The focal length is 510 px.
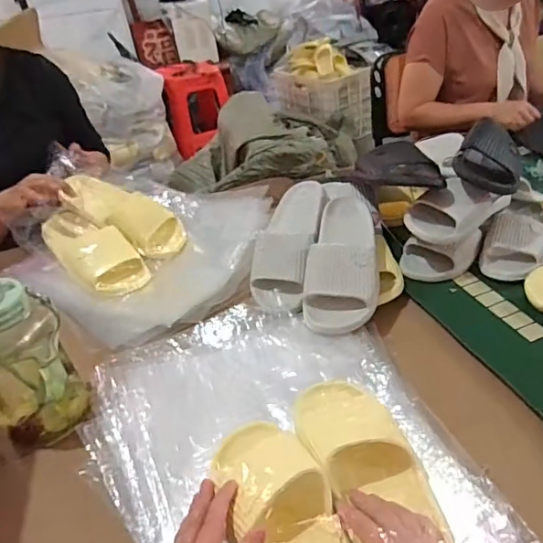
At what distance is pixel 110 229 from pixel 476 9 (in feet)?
3.467

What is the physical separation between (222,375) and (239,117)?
2.882ft

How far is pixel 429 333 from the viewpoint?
74.8 cm

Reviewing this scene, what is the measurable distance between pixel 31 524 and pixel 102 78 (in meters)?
2.232

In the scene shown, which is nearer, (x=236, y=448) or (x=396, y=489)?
(x=396, y=489)

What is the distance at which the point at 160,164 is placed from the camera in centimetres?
264.0

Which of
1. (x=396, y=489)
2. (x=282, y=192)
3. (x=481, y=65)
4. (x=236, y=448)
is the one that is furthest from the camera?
(x=481, y=65)

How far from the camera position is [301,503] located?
494 mm

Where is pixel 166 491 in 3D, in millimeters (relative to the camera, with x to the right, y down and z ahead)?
(-108, 235, 558)

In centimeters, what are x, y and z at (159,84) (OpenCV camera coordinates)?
(-51.2, -87.9, 254.4)

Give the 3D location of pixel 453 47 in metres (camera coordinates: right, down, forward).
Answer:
(0.477, -0.578, 1.298)

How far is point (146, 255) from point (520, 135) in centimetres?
96.8

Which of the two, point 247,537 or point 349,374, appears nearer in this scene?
point 247,537

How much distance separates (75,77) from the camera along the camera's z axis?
93.55 inches

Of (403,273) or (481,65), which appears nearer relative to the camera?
(403,273)

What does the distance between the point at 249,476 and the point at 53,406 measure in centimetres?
29.0

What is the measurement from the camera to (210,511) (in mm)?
489

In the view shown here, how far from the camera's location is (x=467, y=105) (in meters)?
1.366

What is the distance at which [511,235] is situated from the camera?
0.838m

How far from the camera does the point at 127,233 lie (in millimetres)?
961

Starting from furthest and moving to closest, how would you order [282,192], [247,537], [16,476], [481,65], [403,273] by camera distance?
[481,65] → [282,192] → [403,273] → [16,476] → [247,537]

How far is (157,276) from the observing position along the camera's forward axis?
0.937 meters

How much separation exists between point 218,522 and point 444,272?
1.767 feet
